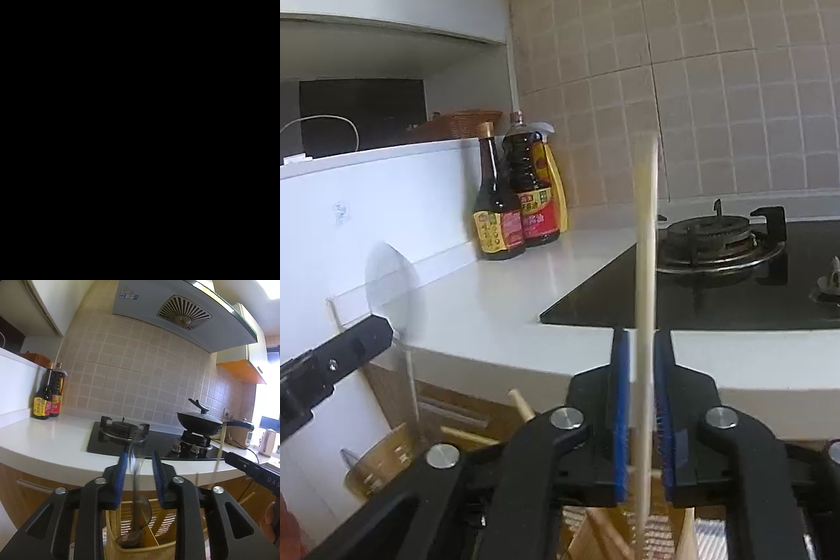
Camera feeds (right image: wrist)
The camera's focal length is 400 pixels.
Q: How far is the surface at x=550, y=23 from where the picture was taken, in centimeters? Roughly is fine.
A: 82 centimeters
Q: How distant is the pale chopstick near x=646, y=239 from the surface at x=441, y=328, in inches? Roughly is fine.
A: 16 inches
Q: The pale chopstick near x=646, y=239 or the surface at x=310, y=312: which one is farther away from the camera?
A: the surface at x=310, y=312
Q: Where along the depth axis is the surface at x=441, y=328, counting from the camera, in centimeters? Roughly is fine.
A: 48 centimeters
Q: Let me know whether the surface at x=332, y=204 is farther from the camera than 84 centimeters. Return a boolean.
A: false
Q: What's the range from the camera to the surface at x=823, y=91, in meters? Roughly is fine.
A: 0.58 meters
